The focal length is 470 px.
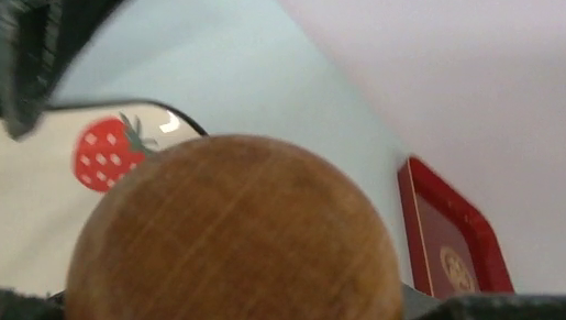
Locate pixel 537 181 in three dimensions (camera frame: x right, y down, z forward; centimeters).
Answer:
(30.4, 2.6, 59.1)

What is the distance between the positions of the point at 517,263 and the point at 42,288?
1.998 feet

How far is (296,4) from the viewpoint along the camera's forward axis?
597mm

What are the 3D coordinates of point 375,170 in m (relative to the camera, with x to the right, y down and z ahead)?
(0.097, 0.012, 0.517)

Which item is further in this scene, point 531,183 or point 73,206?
point 531,183

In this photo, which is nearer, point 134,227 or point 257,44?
point 134,227

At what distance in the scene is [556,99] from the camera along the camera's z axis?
1.793 ft

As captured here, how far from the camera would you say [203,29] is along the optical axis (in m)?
0.435

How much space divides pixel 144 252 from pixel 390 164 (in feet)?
1.685

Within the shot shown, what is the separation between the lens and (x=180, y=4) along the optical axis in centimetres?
43.1

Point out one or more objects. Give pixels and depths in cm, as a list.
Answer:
- pin (232, 271): 6.0 cm

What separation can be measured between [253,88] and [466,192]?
34.2 centimetres

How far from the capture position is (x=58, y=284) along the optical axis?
208 mm

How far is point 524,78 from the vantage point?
1.800 ft

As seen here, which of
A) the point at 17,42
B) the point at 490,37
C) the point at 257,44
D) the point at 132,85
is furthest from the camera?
the point at 490,37

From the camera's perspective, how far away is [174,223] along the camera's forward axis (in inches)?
2.49

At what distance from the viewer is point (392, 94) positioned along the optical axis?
0.606 metres

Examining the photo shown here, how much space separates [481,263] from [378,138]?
0.189m
